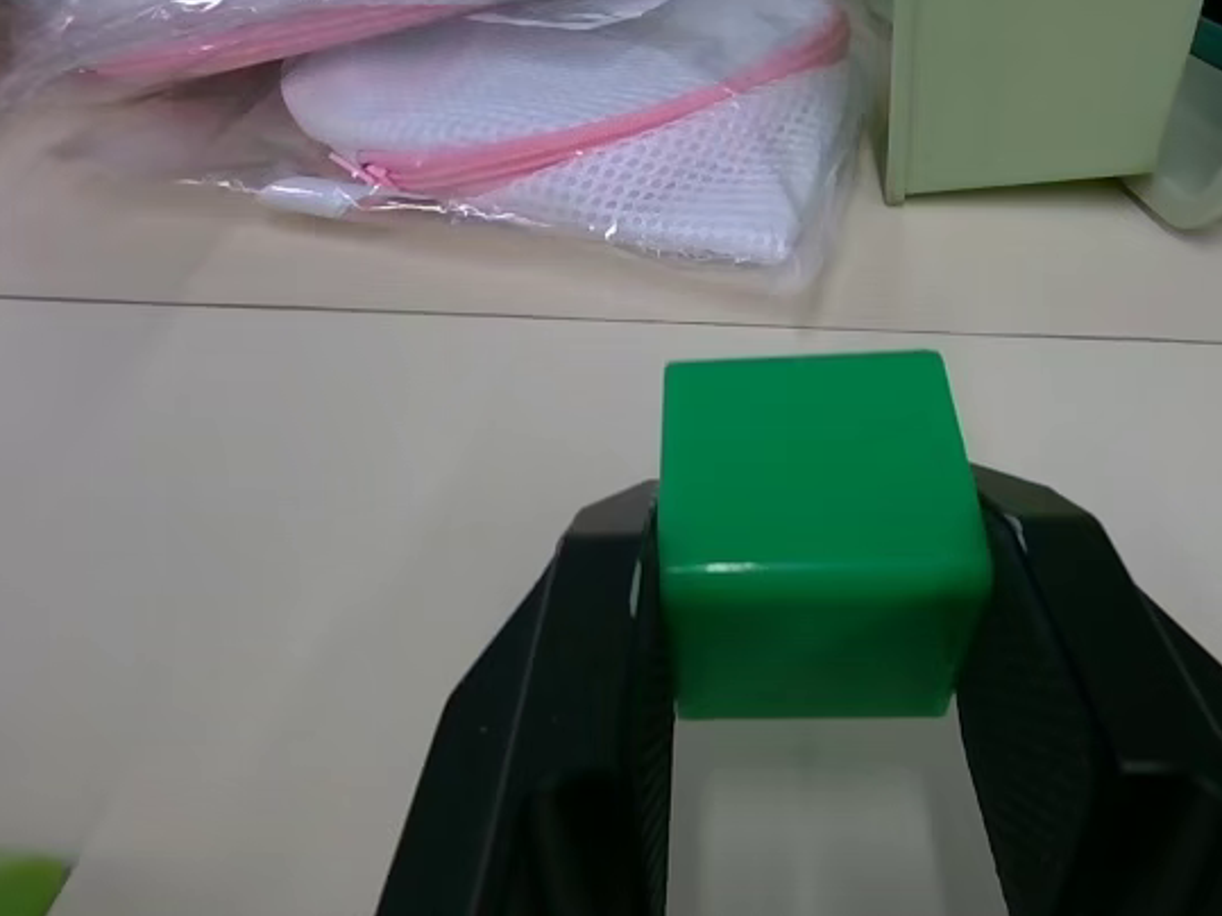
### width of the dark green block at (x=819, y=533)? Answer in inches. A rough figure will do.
1 in wide.

